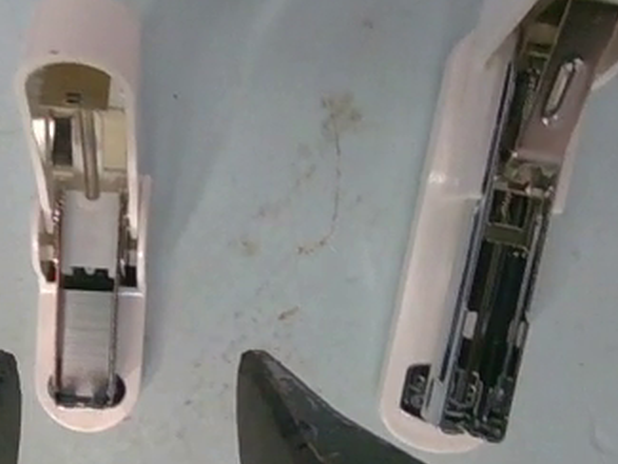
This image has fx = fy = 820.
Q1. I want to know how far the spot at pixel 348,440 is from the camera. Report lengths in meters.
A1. 0.102 m

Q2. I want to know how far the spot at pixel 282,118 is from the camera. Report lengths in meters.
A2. 0.215 m

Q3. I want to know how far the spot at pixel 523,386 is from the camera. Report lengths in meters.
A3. 0.227 m

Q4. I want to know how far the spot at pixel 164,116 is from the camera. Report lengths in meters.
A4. 0.210 m

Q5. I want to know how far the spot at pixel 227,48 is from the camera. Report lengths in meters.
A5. 0.212 m

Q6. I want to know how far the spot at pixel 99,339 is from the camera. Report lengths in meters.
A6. 0.200 m

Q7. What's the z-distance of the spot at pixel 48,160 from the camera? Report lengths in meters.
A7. 0.167 m

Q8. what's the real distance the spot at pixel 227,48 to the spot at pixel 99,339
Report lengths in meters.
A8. 0.081 m

